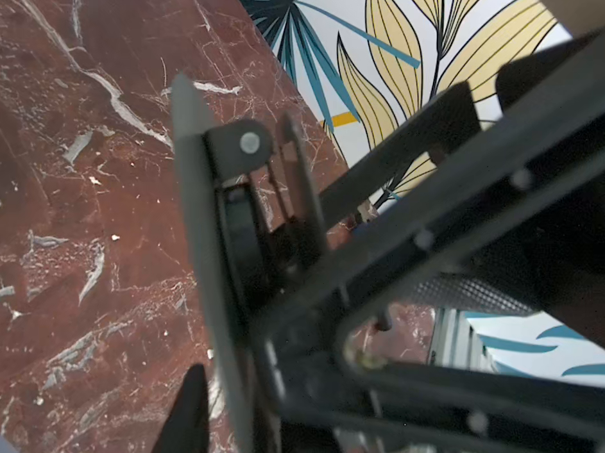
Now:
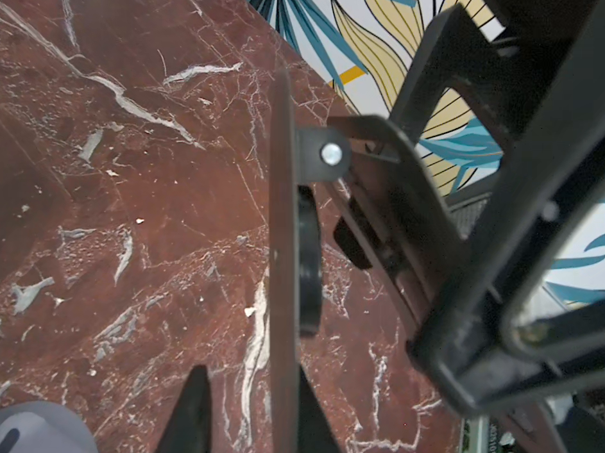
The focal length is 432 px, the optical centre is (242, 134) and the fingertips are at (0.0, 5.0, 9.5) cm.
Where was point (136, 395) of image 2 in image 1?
[82, 433]
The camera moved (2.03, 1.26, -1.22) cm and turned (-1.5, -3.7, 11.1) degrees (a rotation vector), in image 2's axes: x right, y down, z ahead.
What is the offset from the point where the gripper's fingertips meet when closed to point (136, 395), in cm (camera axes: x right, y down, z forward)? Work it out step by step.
In image 1: (82, 433)
Lens distortion: small
With the camera's turn undone = (82, 433) rotated by (1.5, 3.7, -11.1) degrees = (172, 433)
Shift in y = 433 - 395 = 38 px
Pixels from centre = 433 - 134 = 299 px
Depth = (focal length · move down - pixels from centre · move ahead) / shift = (432 · 1.26 - 299 · (-1.22)) / 38 = (544.32 - (-364.78)) / 38 = 909.1 / 38 = 23.9 cm
Right of the camera ≈ -5.9 cm
Down from the camera ≈ 13.6 cm
From the fingertips = (right, down, depth) - fingertips = (-5.9, 13.6, 23.9) - (0.0, 5.0, 9.5) = (-5.9, 8.6, 14.4) cm
Would closing now pinch that exact spot? no
